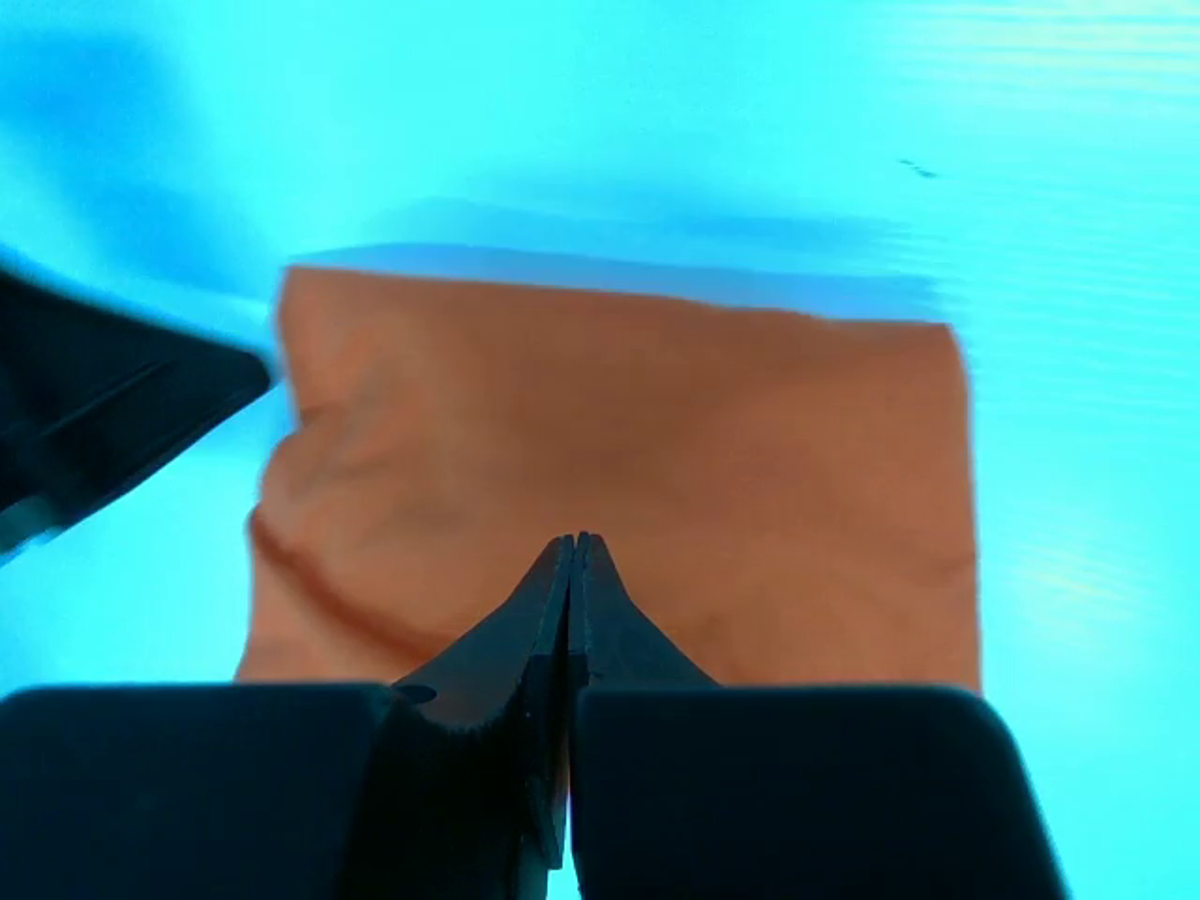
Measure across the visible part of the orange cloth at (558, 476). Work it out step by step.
Physical size ≈ 25.6 cm
Edges: (267, 474), (968, 481)
Apparent size = √((968 − 267)² + (481 − 474)²) = 701 px
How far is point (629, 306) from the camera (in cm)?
23.5
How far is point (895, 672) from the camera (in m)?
0.24
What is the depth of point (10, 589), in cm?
43.1
